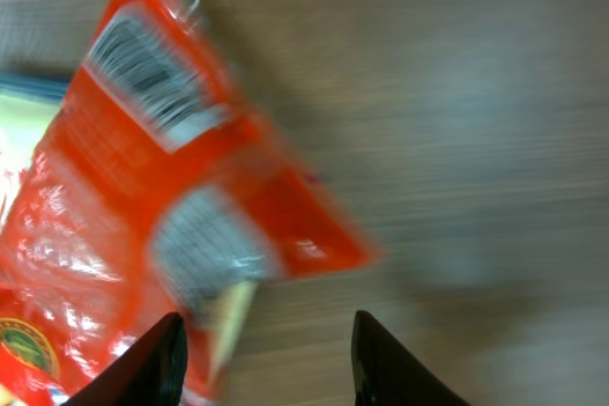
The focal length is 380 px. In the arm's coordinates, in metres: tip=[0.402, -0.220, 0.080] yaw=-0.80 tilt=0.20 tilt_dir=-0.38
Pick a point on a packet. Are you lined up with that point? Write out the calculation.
Packet: pixel (170, 209)
Where the gripper would land: (234, 202)
Error right in the image ≈ -0.024 m
Error up in the image ≈ 0.023 m
Image right, in the arm's axes = (cos(yaw), sin(yaw)) = (cos(-0.80), sin(-0.80)) = (0.697, -0.717)
Image up, in the arm's axes = (-sin(yaw), cos(yaw)) = (0.717, 0.697)
Move = error right × image right + error up × image up = -0.024 × (0.697, -0.717) + 0.023 × (0.717, 0.697) = (0.000, 0.033) m
New position = tip + move = (0.402, -0.220) + (0.000, 0.033) = (0.402, -0.187) m
Distance to move = √(0.000² + 0.033²) = 0.033 m
Lined up (within 0.02 m)? 0.033 ≥ 0.02, so no
